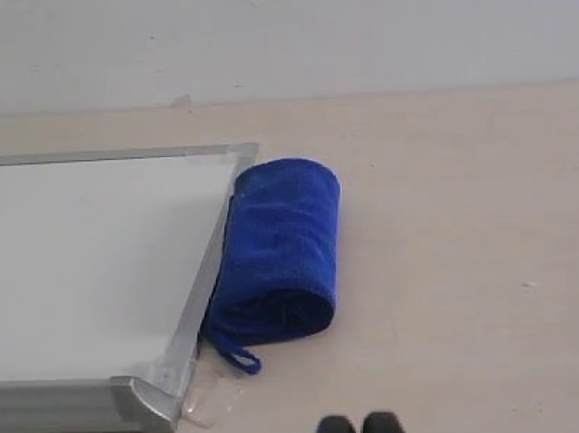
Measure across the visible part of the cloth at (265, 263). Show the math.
Physical size ≈ 6.9 cm
Opposite edges: (224, 254), (337, 279)
Apparent size = √((337 − 224)² + (279 − 254)²) = 116 px
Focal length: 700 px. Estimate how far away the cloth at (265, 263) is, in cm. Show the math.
Distance from the camera = focal length × physical size / apparent size = 700 × 6.9 / 116 = 41.6 cm
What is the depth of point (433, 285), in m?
0.423
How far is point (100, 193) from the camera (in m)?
0.545
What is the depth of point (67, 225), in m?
0.511
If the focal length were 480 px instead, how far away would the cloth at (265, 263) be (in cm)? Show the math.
Distance from the camera = focal length × physical size / apparent size = 480 × 6.9 / 116 = 28.6 cm
